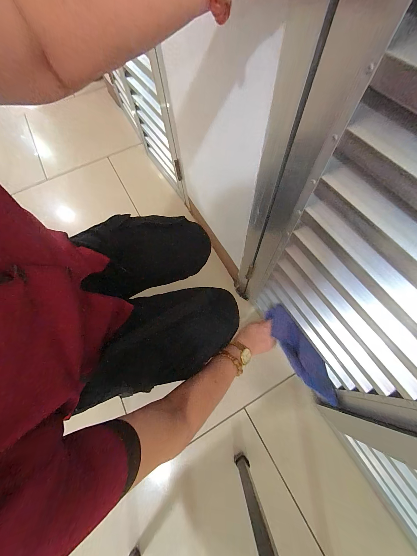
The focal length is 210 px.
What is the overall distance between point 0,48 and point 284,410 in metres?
0.823

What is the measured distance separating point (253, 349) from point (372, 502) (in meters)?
0.473

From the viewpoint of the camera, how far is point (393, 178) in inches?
6.85

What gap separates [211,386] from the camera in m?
0.389

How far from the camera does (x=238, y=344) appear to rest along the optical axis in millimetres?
483

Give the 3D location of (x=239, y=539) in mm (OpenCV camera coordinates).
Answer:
(68, 580, 475)

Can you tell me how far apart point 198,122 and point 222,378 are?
0.515 m

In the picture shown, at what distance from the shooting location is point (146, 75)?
578mm

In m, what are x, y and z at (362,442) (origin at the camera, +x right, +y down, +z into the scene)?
(0.312, 0.332, 0.432)

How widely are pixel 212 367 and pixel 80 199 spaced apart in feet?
2.849

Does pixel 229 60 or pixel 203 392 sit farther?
pixel 203 392

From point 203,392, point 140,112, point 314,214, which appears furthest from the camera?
point 140,112

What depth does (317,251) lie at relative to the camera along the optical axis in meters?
0.311

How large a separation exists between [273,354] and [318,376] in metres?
0.209

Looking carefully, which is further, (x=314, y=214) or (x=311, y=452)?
(x=311, y=452)

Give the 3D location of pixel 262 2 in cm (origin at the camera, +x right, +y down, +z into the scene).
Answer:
(5.5, -28.1, 21.9)

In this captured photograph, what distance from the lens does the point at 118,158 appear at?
940mm

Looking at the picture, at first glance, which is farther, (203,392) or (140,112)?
(140,112)

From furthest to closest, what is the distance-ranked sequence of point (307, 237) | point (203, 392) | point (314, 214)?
point (203, 392) > point (307, 237) > point (314, 214)

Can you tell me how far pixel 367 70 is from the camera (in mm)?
153

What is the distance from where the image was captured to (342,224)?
258mm

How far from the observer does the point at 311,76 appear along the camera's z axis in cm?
20.2

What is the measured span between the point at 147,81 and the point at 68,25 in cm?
49.0
